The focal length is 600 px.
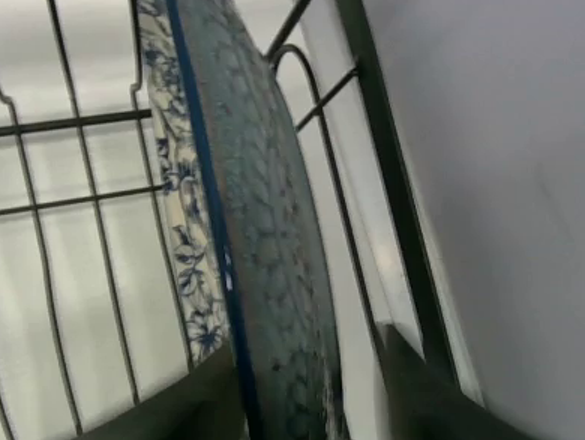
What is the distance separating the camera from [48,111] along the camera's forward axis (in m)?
0.31

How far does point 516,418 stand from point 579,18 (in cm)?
22.8

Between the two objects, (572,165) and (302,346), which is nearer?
(302,346)

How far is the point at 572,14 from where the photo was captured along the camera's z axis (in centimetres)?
25.8

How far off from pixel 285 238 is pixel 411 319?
0.24 m

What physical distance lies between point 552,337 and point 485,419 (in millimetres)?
254

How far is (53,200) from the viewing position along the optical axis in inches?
11.87

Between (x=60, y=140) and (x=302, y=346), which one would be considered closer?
(x=302, y=346)

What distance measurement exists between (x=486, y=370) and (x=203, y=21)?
29.3 cm

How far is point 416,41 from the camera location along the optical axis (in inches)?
14.56

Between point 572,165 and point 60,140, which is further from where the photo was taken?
point 60,140

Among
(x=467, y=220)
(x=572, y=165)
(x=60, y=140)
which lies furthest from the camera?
(x=467, y=220)

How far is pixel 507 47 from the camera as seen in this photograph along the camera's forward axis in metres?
0.30

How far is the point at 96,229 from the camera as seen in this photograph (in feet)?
0.99

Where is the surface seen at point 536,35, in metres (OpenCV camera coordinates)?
(0.117, -0.088, 0.281)

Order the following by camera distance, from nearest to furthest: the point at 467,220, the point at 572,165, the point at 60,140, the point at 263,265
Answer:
1. the point at 263,265
2. the point at 572,165
3. the point at 60,140
4. the point at 467,220

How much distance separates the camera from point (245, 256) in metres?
0.10

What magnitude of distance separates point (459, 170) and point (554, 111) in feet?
0.27

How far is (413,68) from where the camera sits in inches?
14.61

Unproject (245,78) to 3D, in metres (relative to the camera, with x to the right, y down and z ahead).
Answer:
(-0.009, -0.027, 0.116)

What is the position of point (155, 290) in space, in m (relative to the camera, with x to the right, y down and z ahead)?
(-0.069, 0.036, 0.304)

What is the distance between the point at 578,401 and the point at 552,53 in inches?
7.10

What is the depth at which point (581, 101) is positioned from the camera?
0.26 meters
